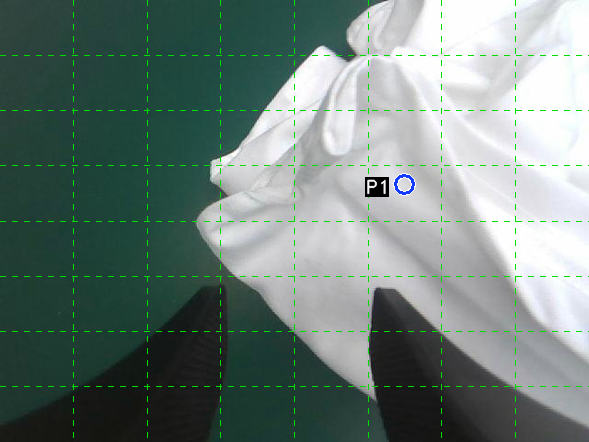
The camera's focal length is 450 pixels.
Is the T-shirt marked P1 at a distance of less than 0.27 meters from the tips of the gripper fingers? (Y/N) Y.
